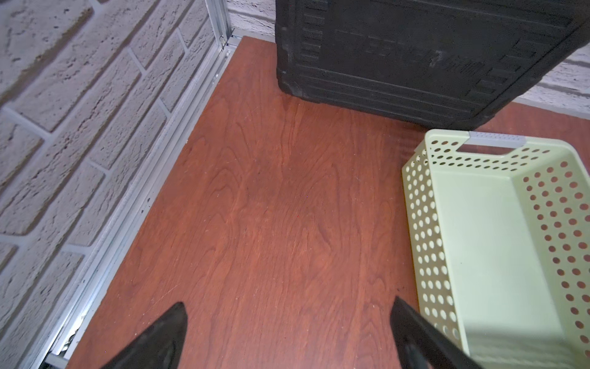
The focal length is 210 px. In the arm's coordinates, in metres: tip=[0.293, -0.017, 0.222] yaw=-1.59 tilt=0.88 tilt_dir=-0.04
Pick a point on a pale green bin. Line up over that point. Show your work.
Pale green bin: pixel (498, 213)
Going straight down, the gripper lands at: (284, 292)
Error right in the image ≈ 0.351 m
Error up in the image ≈ 0.107 m
Image right, in the arm's axes = (cos(yaw), sin(yaw)) = (cos(-1.59), sin(-1.59)) = (-0.019, -1.000)
Image up, in the arm's axes = (-sin(yaw), cos(yaw)) = (1.000, -0.019)
Move = error right × image right + error up × image up = 0.351 × (-0.019, -1.000) + 0.107 × (1.000, -0.019) = (0.100, -0.353) m
New position = tip + move = (0.293, -0.017) + (0.100, -0.353) = (0.393, -0.370) m
Length of the move = √(0.100² + (-0.353)²) = 0.367 m
Already lined up (within 0.02 m)? 0.367 ≥ 0.02, so no
